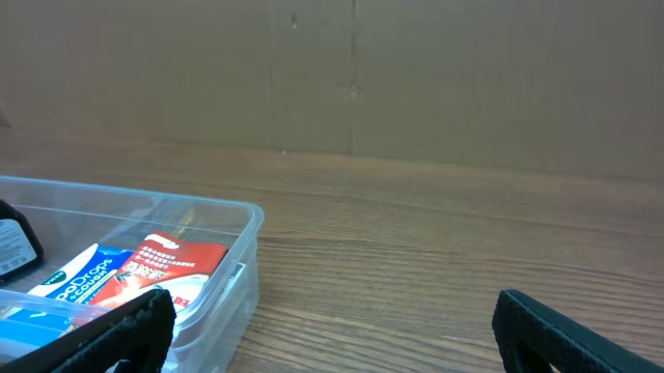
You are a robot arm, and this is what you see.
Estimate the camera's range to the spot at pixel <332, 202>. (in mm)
489 mm.

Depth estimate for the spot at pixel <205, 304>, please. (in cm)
20.4 cm.

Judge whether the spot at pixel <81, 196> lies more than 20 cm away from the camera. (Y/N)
Y.

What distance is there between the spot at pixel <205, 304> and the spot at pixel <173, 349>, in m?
0.042 m.

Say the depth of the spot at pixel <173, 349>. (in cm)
21.3 cm.

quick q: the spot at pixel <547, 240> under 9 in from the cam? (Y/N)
N.

